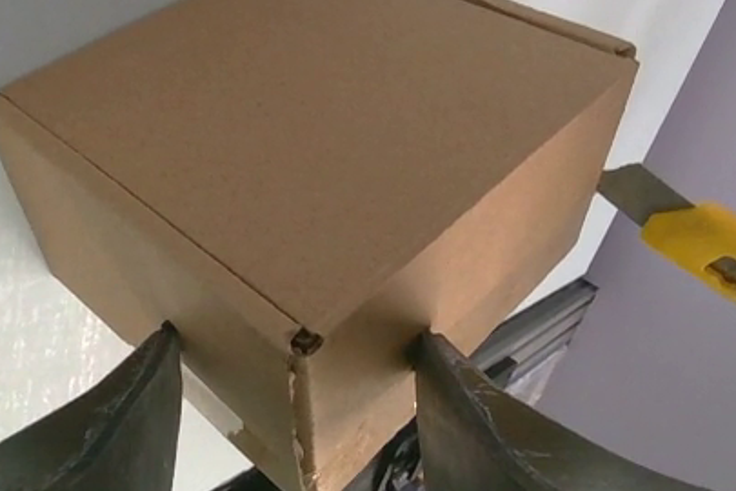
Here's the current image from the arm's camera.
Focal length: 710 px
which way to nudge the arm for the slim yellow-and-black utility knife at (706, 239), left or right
right
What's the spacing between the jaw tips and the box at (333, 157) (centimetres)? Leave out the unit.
3.8
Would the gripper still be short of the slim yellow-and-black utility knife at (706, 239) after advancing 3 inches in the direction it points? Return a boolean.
false
